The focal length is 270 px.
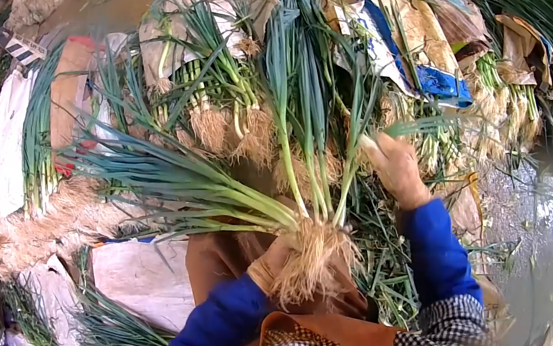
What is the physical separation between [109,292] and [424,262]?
1.150 metres

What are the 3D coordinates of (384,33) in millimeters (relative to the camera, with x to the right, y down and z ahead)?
(301, -394, 637)

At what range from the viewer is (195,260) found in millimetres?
545

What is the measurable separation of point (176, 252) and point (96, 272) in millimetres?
454

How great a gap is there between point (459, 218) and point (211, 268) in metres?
0.817

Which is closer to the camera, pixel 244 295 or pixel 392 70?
pixel 244 295

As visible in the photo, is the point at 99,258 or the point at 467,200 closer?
the point at 467,200

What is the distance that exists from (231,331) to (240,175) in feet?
1.353

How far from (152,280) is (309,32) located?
99.7cm

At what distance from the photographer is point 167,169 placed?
0.617 meters

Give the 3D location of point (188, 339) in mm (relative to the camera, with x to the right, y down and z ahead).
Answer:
(-146, 273, 369)

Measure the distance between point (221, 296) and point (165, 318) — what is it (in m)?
0.641

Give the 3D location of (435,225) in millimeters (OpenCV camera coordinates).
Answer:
(240, 76, 350)

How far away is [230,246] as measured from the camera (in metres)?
0.558

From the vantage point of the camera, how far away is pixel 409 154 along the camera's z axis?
35.5 cm

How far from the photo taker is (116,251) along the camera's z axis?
0.957 metres

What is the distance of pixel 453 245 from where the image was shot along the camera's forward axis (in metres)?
0.349

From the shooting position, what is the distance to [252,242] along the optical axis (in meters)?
0.524

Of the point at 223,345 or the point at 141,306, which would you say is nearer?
the point at 223,345

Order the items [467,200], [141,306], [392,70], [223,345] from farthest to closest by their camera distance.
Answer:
1. [141,306]
2. [467,200]
3. [392,70]
4. [223,345]

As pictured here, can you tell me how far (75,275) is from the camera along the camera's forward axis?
0.978m

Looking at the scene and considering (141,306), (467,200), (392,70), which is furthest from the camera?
(141,306)

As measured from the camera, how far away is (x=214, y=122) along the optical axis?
54.8 cm
